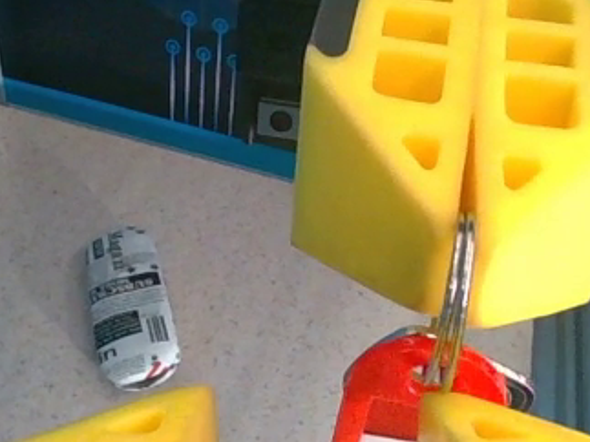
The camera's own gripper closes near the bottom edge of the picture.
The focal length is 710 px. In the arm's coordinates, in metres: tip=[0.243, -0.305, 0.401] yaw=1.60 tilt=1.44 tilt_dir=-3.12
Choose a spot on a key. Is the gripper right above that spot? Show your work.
Key: at (452, 324)
Where the gripper would land: below the image
Gap right in the image ~ 0.014 m
Gap up in the image ~ 0.003 m
Image right, in the arm's axes = (cos(yaw), sin(yaw)) = (cos(1.60), sin(1.60)) = (-0.029, 1.000)
Image up, in the arm's axes = (-sin(yaw), cos(yaw)) = (-1.000, -0.029)
Move = gap right * image right + gap up * image up = 0.014 * (-0.029, 1.000) + 0.003 * (-1.000, -0.029) = (-0.003, 0.014) m
New position = tip + move = (0.243, -0.305) + (-0.003, 0.014) = (0.240, -0.291) m
Distance to move = sqrt((-0.003)**2 + 0.014**2) = 0.014 m
Lined up (within 0.02 m)? 0.014 < 0.02, so yes
